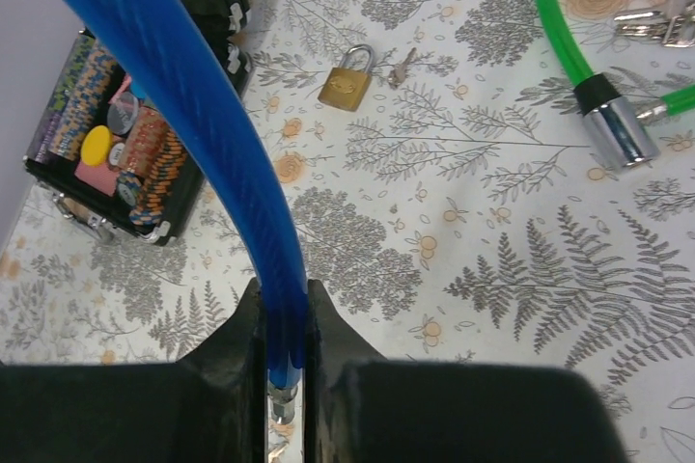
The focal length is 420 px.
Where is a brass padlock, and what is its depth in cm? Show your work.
Location: (347, 82)
Opposite edges: (335, 106), (366, 44)
Apparent size = sqrt((366 - 335)^2 + (106 - 44)^2) = 69 px
True size ≈ 6.1 cm
Distance = focal length * true size / apparent size = 420 * 6.1 / 69 = 37.1 cm
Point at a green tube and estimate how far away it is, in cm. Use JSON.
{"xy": [570, 58], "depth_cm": 25.4}
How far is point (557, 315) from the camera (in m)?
0.25
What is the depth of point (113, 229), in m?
0.48
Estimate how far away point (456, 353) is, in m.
0.27
